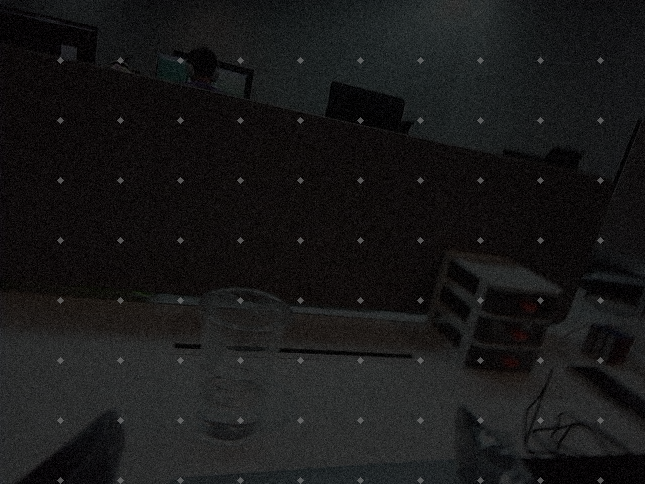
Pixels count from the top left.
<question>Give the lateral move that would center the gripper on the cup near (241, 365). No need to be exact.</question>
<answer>0.08 meters to the left</answer>
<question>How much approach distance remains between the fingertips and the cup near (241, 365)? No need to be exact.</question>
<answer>Approx. 0.27 meters</answer>
